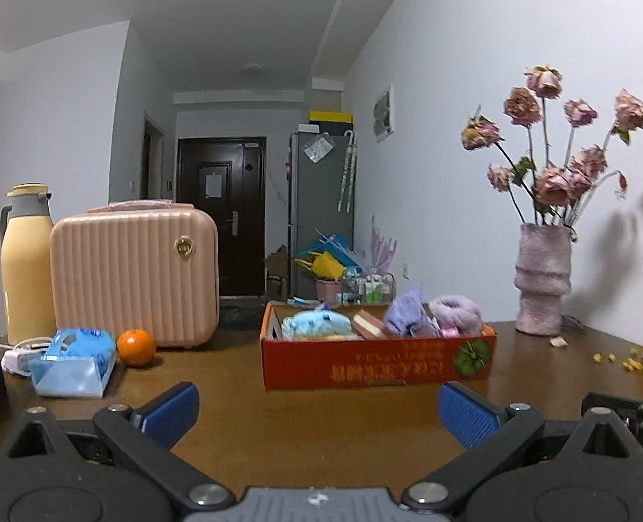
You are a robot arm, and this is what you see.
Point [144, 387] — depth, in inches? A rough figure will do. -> Depth: 17 in.
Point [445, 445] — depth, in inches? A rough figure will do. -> Depth: 13 in.
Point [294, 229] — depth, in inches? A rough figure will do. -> Depth: 126 in.
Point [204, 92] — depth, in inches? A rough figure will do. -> Depth: 169 in.
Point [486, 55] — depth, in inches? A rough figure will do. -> Depth: 47 in.
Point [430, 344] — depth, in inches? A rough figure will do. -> Depth: 18 in.
